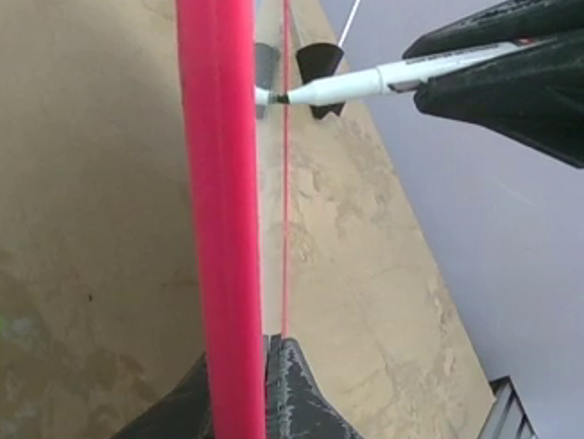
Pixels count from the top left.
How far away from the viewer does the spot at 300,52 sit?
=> 63.5 cm
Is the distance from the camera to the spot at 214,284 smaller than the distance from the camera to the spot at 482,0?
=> Yes
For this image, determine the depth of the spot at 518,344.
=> 76.5 cm
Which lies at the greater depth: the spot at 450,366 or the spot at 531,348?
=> The spot at 531,348
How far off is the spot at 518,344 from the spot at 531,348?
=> 1.4 cm
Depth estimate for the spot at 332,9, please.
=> 79.0 cm
